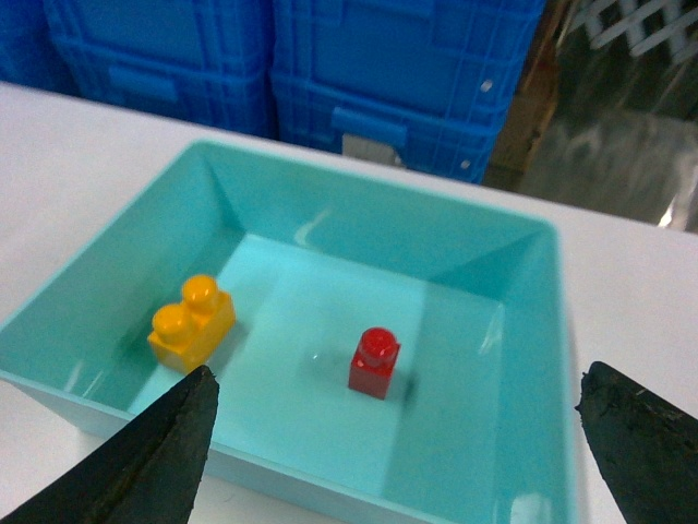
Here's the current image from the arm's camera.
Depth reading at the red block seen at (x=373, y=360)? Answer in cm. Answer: 30.6 cm
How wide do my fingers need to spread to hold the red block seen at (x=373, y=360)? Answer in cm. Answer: 3.0 cm
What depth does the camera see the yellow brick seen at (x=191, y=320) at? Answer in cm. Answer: 30.8 cm
